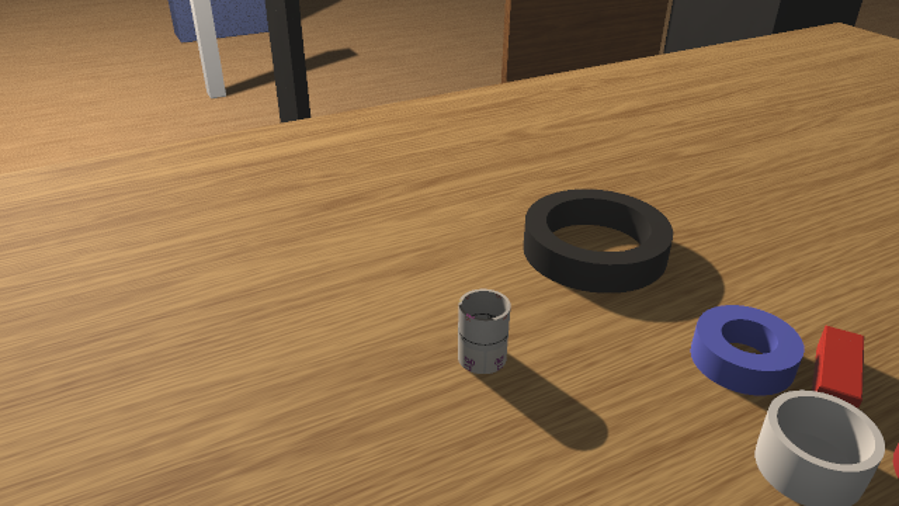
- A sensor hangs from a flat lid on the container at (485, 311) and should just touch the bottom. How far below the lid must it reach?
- about 3 centimeters
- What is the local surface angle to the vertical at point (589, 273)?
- about 0 deg
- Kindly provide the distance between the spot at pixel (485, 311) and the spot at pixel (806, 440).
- about 19 centimeters
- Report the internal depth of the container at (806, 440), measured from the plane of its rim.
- about 3 centimeters
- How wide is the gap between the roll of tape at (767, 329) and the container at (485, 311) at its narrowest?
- about 11 centimeters
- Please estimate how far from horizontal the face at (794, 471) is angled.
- about 89 deg
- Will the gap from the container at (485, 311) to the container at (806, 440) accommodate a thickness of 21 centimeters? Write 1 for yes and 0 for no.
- 0
